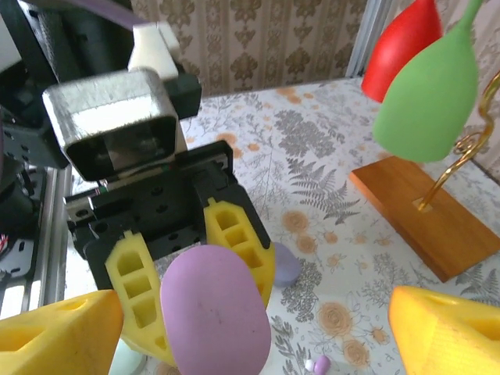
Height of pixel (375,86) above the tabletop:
18cm
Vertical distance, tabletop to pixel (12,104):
25cm
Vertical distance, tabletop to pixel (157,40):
32cm
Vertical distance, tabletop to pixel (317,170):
0cm
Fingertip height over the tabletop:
29cm
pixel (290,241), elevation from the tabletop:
0cm
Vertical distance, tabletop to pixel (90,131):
31cm
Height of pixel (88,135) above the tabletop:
31cm
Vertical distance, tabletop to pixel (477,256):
2cm
